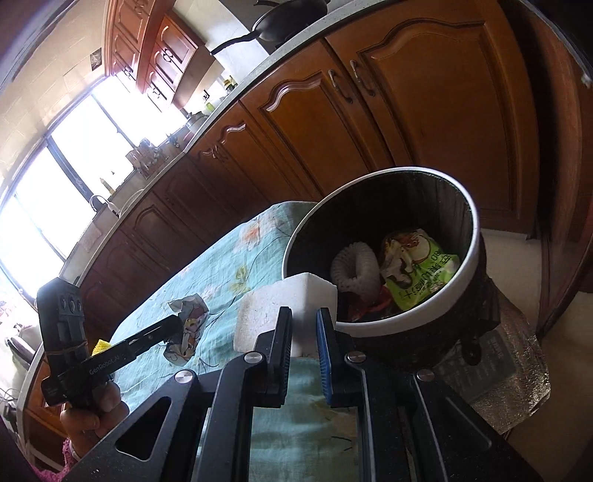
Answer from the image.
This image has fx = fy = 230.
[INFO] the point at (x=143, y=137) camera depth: 159 cm
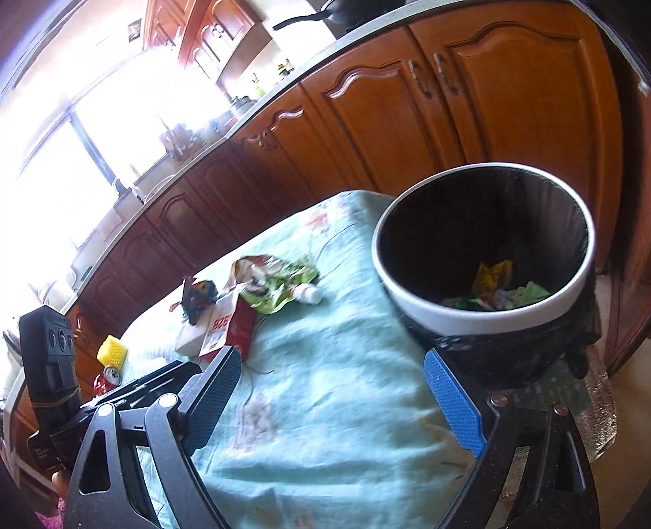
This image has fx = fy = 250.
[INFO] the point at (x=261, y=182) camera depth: 156 cm
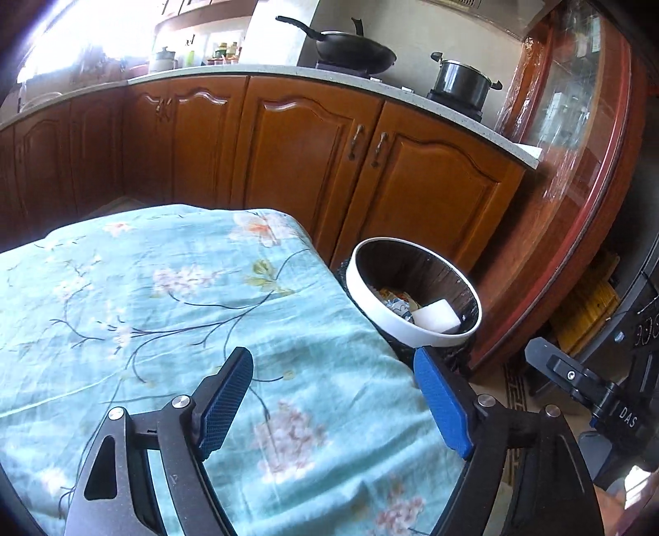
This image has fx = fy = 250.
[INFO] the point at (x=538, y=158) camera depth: 46 cm
